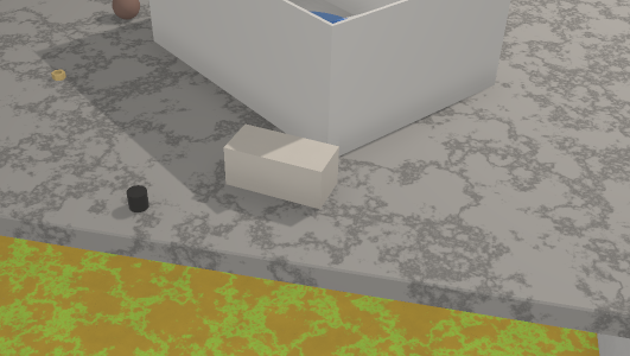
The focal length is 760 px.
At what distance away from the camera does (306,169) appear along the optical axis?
789 millimetres

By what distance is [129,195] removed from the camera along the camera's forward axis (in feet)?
2.60

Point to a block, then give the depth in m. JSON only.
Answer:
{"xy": [281, 165], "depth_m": 0.799}

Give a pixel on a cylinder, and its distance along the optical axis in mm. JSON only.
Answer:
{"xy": [138, 198], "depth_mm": 790}

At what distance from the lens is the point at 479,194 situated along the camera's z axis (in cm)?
84.1

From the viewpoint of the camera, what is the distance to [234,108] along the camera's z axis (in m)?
0.98

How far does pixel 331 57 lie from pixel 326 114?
2.82 inches

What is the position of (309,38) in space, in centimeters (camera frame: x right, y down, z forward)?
(-0.7, -15.1, 82.4)

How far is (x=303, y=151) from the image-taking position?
0.81 m

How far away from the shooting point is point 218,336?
1482 millimetres

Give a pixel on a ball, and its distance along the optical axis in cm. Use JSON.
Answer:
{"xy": [126, 5], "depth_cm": 116.1}

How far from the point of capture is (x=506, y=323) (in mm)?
1530

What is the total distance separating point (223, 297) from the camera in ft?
5.15

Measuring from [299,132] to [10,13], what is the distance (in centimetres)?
58.8

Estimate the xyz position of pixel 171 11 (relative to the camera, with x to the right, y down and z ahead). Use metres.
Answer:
(-0.199, -0.231, 1.052)
